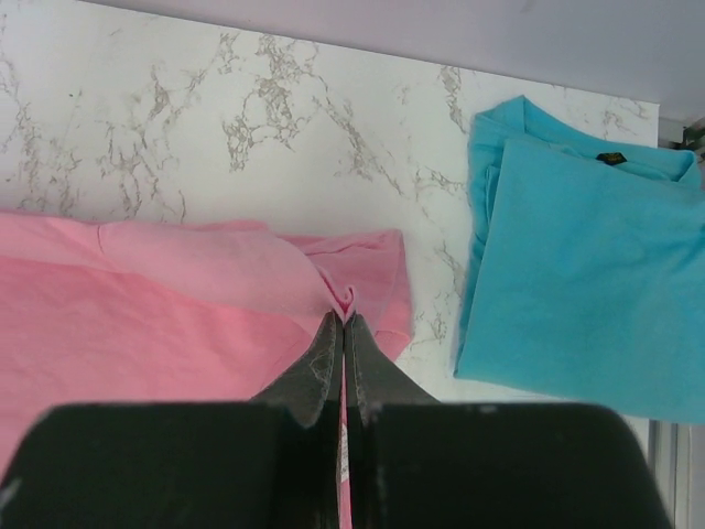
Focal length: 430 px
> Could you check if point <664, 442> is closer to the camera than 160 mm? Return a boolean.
false
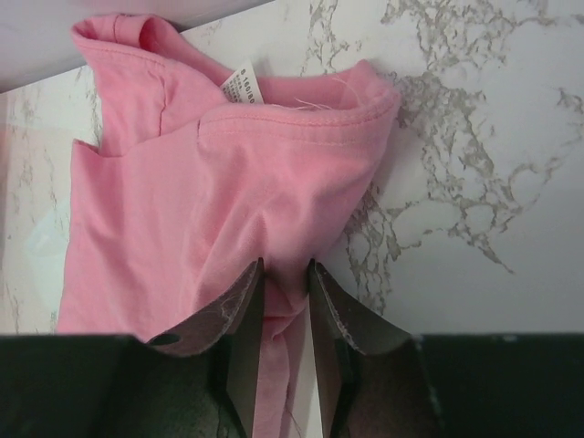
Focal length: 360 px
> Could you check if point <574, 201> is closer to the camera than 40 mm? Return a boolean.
false
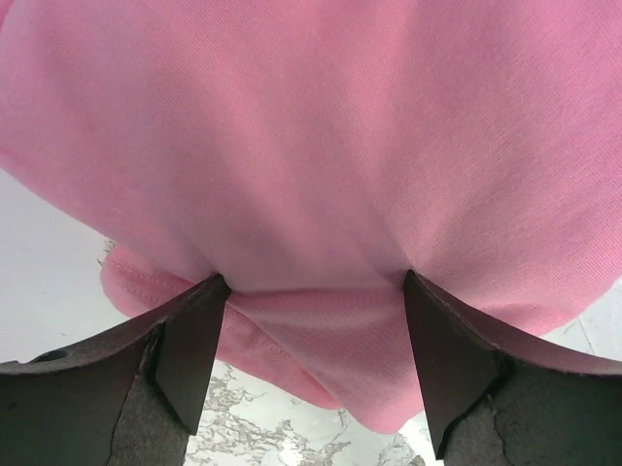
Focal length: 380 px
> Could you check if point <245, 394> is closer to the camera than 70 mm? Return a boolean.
false
